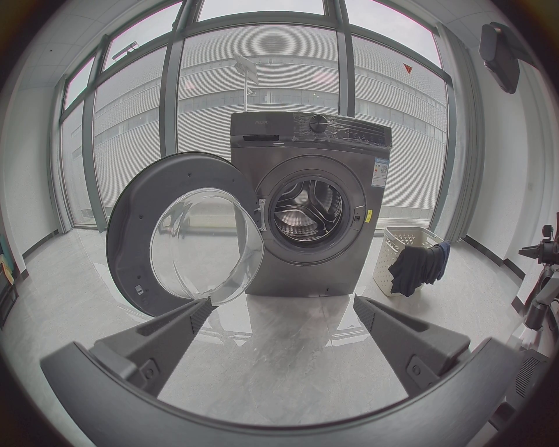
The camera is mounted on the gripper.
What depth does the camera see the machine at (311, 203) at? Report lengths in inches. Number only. 24.1
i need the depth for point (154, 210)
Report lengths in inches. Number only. 9.3
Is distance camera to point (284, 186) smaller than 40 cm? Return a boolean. False
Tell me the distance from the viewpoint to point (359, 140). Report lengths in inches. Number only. 17.4
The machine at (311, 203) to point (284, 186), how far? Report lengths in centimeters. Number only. 14.9
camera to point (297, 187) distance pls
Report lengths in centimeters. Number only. 59.9
